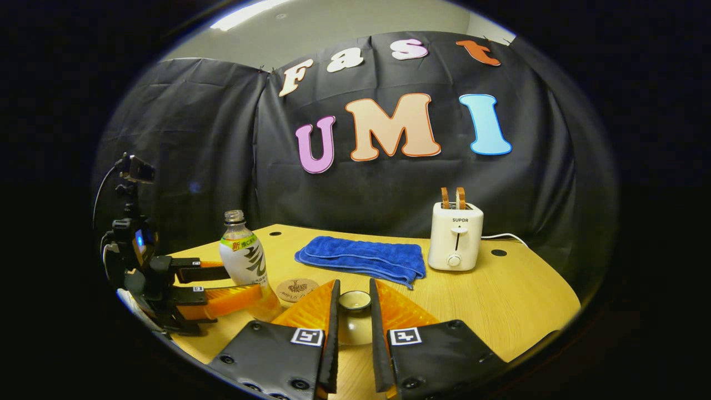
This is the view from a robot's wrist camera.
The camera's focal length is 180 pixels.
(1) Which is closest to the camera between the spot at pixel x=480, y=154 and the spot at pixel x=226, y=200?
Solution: the spot at pixel x=480, y=154
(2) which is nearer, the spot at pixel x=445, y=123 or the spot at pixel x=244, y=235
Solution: the spot at pixel x=244, y=235
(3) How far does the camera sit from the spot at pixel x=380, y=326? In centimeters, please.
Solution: 7 centimeters
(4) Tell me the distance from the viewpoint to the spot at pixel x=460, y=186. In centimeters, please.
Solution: 61 centimeters
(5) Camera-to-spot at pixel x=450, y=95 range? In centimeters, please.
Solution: 57 centimeters
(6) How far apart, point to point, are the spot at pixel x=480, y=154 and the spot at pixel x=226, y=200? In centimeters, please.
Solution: 161 centimeters
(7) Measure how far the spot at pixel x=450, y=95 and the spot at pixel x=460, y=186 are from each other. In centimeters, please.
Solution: 48 centimeters
